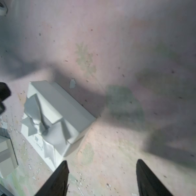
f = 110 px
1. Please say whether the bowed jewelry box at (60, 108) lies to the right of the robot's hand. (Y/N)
N.
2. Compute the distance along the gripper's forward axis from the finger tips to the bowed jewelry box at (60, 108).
Still 28 mm.
